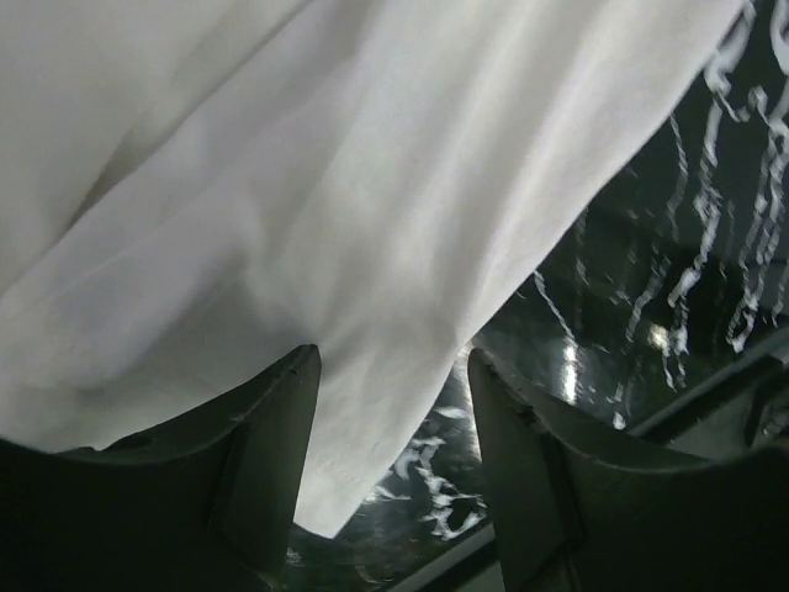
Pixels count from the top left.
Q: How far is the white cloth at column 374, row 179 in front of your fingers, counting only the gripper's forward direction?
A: Around 4.0 centimeters to go.
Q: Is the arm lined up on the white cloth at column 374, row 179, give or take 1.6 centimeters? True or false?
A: False.
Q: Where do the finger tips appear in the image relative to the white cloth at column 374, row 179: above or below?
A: In the image, the finger tips are below the white cloth at column 374, row 179.
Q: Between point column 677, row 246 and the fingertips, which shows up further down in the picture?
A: In the picture, the fingertips appear further down.
